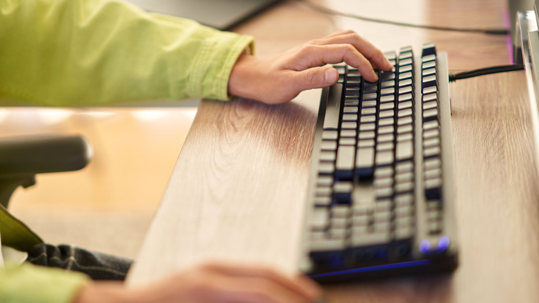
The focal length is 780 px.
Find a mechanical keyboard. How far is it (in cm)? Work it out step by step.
Location: (383, 173)
Edges: (364, 276), (406, 47)
Span in pixels = √((406 - 364)² + (276 - 47)²) = 233 px
True span ≈ 29.1 cm
Distance from the camera = focal length × true span / span in pixels = 780 × 29.1 / 233 = 97.4 cm
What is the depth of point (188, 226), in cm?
98.8
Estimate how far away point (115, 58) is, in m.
1.335
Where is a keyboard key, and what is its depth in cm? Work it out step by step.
Location: (333, 107)
Edges: (330, 129), (336, 83)
Span in pixels = √((336 - 330)² + (129 - 83)²) = 46 px
True span ≈ 6.7 cm
Distance from the camera = focal length × true span / span in pixels = 780 × 6.7 / 46 = 113.6 cm
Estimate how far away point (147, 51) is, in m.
1.325
